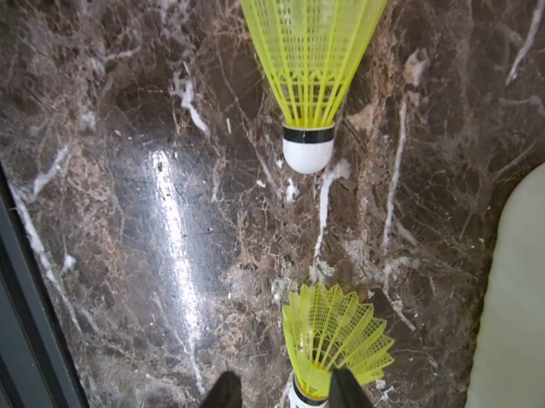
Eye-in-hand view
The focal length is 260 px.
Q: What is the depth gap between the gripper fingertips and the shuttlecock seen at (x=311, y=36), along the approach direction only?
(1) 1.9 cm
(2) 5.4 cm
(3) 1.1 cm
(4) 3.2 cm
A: 2
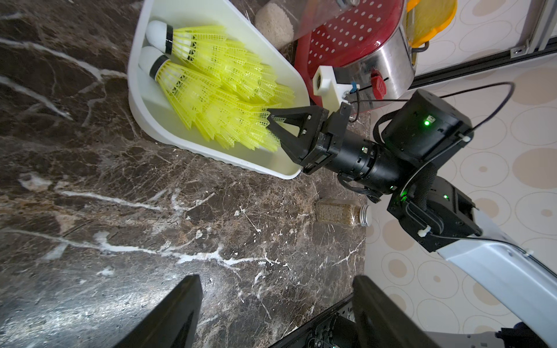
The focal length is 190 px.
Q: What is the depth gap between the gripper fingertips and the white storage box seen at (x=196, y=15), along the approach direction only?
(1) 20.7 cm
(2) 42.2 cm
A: 1
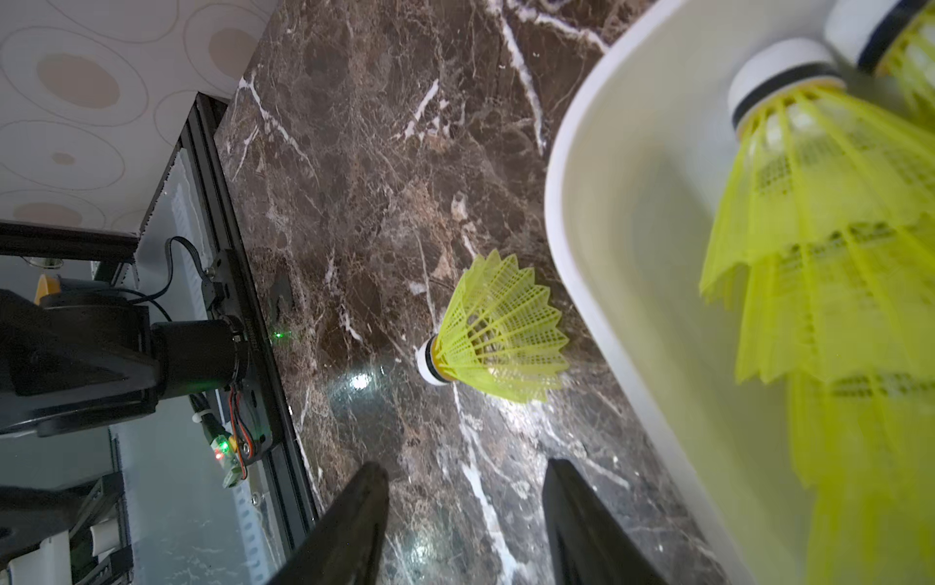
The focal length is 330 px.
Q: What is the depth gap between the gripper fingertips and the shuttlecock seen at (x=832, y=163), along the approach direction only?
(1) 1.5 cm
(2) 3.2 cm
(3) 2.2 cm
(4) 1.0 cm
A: 2
